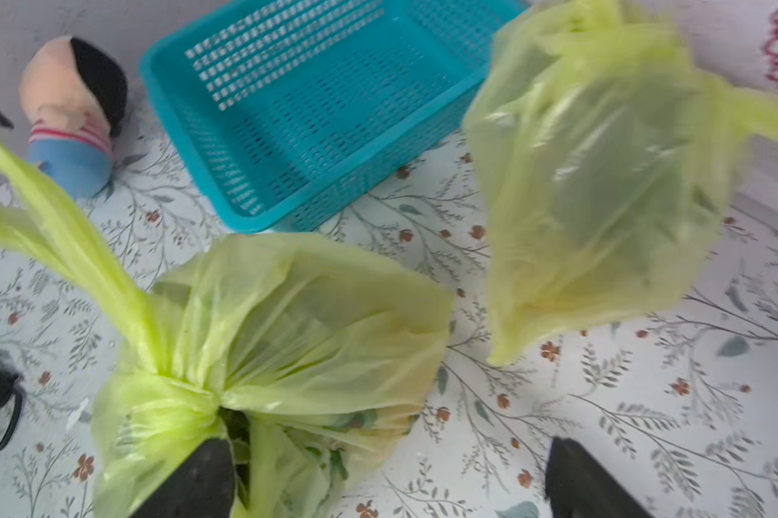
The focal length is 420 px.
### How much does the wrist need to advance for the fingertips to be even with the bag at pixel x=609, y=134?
Approximately 15.0 centimetres.

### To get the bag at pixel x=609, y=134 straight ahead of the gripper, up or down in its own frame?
Up.

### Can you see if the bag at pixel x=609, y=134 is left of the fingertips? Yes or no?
No.

